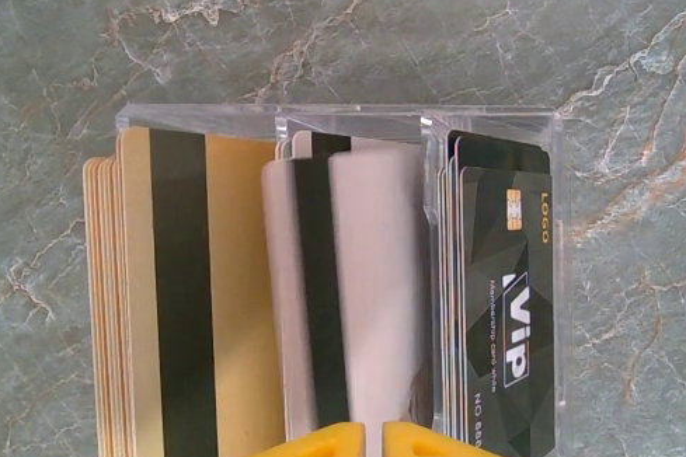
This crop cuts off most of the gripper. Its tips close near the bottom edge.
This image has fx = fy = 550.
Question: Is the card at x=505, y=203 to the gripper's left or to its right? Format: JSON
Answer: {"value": "right"}

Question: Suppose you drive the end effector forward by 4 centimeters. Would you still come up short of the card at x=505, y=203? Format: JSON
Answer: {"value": true}

